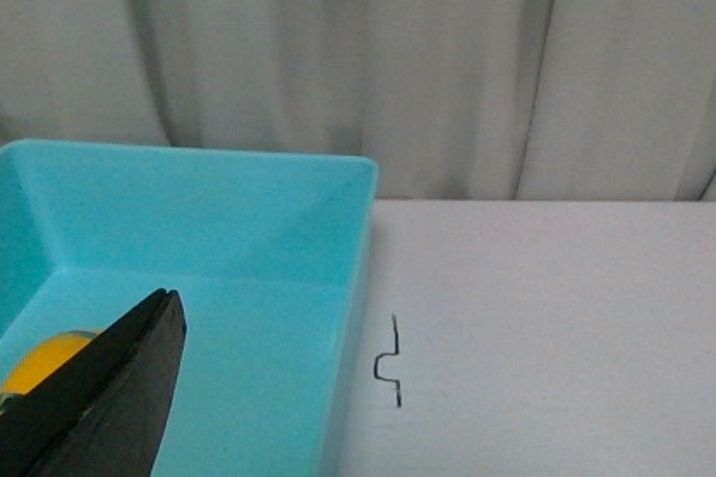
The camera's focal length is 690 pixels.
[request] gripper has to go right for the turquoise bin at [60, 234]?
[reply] No.
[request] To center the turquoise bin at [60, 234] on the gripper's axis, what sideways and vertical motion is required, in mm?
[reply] 231 millimetres to the left, then 214 millimetres down.
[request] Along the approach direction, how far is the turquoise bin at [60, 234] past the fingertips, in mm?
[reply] 300 millimetres.
